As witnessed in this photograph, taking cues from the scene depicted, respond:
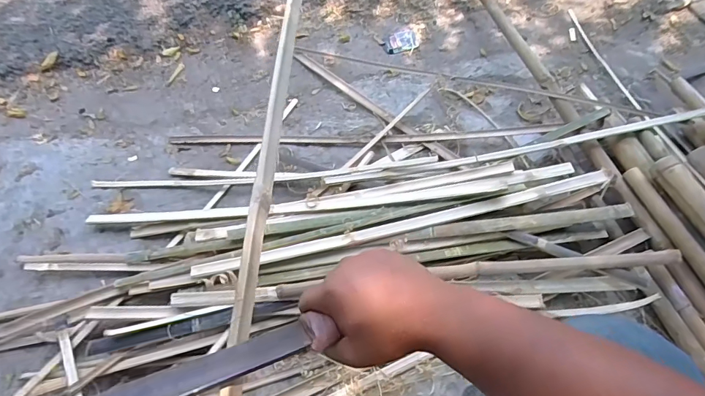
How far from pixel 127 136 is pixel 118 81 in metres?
0.267

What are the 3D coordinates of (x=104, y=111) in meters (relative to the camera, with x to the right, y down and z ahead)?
(-0.768, -0.269, 1.365)

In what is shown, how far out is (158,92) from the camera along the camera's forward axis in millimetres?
1377

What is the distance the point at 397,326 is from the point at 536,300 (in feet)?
1.814

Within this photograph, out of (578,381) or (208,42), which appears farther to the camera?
(208,42)

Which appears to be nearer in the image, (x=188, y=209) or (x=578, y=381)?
(x=578, y=381)

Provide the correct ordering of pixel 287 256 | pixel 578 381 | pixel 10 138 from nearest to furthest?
pixel 578 381 < pixel 287 256 < pixel 10 138

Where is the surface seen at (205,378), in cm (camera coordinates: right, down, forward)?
(-10.7, 13.3, 31.6)

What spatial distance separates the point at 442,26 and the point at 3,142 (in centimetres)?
140.2

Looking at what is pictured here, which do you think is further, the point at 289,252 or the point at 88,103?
the point at 88,103

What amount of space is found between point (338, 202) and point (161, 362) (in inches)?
18.03

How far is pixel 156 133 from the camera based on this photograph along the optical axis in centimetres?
126.9

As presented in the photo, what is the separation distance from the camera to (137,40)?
4.900 ft

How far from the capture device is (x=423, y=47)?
1369 millimetres

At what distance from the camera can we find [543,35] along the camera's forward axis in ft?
4.417

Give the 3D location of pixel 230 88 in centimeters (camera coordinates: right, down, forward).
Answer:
(-37.9, -34.4, 134.9)

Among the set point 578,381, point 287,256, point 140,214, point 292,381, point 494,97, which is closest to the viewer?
point 578,381

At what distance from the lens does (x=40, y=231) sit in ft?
3.574

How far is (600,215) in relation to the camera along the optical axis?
83.8 cm

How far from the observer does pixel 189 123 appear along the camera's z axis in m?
1.278

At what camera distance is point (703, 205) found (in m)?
0.778

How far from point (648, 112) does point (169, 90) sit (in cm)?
137.5

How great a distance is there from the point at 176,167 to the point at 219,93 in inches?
12.25
